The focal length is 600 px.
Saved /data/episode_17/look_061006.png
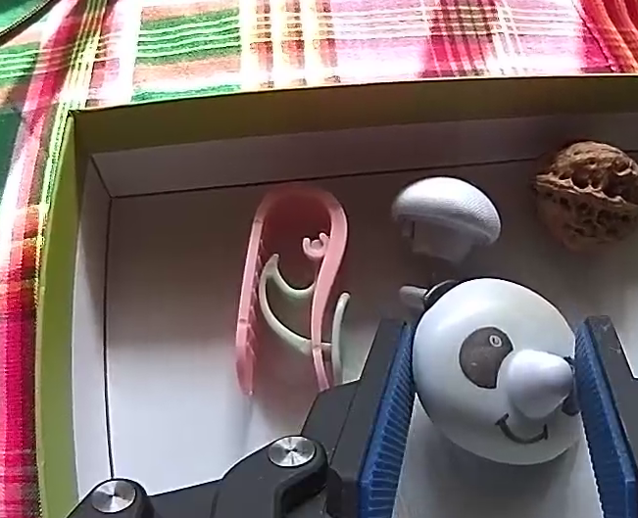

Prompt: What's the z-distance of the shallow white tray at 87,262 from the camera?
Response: 137 mm

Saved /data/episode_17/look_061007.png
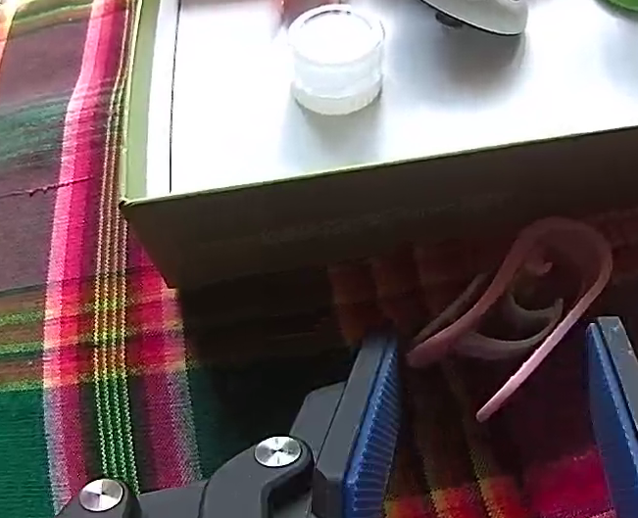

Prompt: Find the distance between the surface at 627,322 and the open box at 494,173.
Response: 52 mm

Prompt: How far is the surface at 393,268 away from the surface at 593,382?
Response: 57 mm

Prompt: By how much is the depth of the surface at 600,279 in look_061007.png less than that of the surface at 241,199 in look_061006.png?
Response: 31 mm

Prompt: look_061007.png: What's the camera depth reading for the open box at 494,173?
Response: 120 mm

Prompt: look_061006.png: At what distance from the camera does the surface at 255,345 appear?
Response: 134 mm

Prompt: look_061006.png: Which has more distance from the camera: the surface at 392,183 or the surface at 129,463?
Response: the surface at 392,183

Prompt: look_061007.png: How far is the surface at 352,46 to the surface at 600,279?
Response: 87 mm

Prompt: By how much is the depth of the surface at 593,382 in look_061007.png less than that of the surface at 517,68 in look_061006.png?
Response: 83 mm

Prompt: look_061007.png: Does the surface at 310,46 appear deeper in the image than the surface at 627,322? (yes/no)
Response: yes

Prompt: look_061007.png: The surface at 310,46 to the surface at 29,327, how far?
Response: 105 mm

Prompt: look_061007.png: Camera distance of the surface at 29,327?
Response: 145 mm

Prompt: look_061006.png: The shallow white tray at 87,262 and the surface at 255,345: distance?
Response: 45 mm

